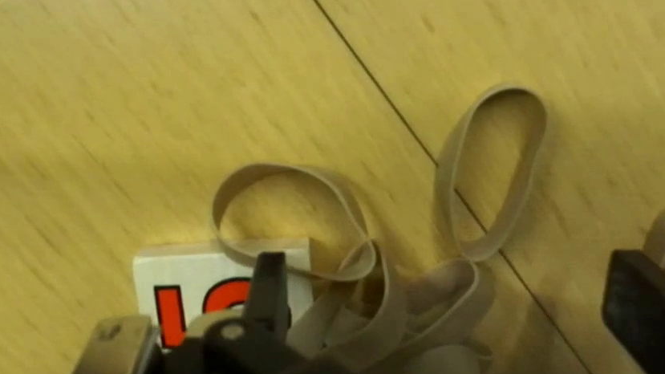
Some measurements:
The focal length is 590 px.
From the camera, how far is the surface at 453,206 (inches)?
7.0 inches.
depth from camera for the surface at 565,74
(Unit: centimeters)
17.2 centimeters.
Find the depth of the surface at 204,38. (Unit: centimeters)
17.0 centimeters.
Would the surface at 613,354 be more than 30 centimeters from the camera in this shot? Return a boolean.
False
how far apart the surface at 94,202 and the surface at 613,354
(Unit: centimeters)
17.7 centimeters.
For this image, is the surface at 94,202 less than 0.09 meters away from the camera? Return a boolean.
False
